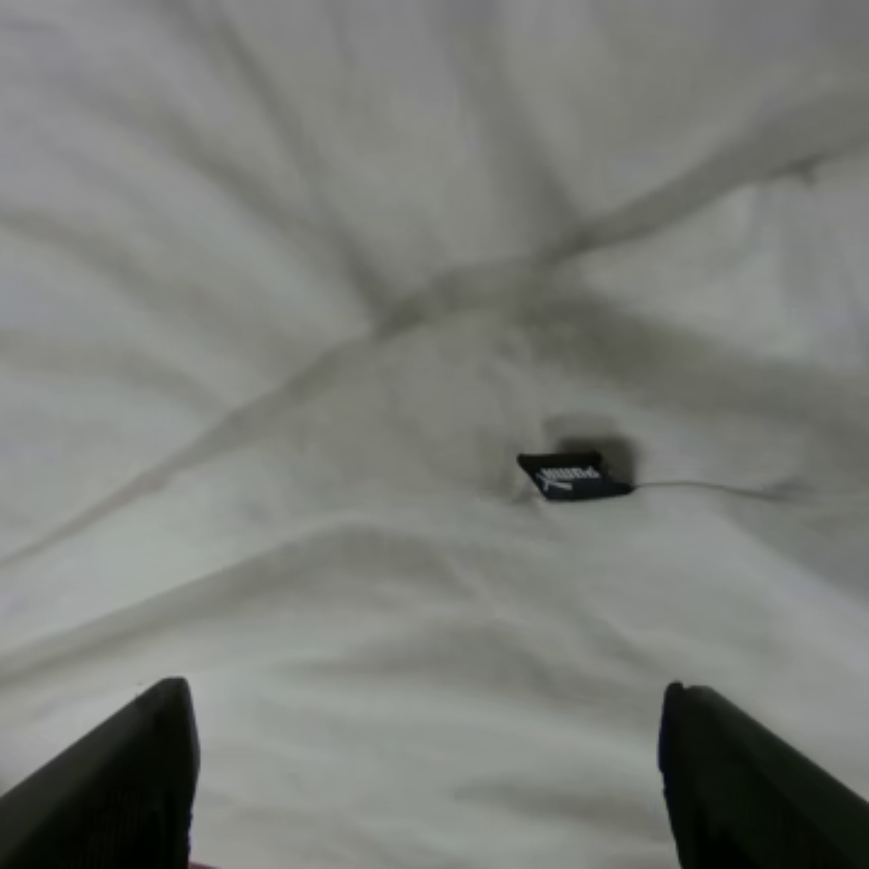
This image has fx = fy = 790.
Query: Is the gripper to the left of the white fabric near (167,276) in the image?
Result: No.
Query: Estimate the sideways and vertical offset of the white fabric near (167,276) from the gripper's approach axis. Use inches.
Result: left: 2.7, up: 1.0
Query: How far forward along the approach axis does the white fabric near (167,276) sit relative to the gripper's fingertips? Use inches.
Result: 4.6
